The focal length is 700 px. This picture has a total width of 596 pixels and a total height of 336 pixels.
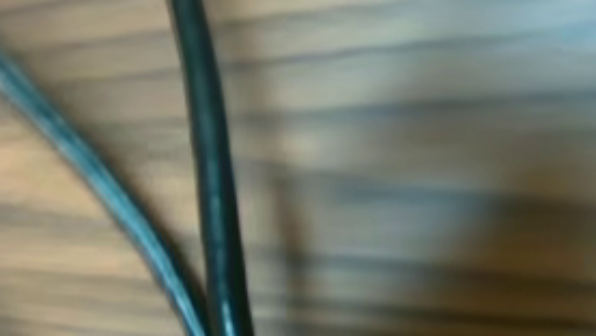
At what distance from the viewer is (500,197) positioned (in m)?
0.091

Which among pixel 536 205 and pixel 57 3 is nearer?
pixel 536 205

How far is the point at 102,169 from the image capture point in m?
0.107

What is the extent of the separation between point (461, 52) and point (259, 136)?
0.099ft

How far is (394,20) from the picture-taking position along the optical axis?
0.095m

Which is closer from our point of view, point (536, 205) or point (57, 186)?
point (536, 205)

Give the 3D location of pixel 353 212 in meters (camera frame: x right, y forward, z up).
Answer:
(0.008, 0.097, -0.006)

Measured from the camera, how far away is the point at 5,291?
0.376 ft

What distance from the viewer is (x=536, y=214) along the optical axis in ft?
0.293

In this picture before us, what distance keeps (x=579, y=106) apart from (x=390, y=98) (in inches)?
0.94

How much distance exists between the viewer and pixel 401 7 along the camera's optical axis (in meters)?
0.095

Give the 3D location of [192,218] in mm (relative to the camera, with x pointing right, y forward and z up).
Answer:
(-16, 104, -8)

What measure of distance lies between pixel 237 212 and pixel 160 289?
0.87 inches

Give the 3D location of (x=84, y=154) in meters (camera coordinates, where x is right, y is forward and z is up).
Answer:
(-0.033, 0.107, 0.002)

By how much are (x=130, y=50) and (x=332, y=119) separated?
0.034m

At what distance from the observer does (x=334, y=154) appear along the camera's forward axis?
9.8 centimetres

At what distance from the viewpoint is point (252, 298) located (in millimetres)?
101

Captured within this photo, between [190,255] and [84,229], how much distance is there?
0.019 meters

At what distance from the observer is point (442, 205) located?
0.305ft

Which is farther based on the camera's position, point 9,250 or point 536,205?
point 9,250
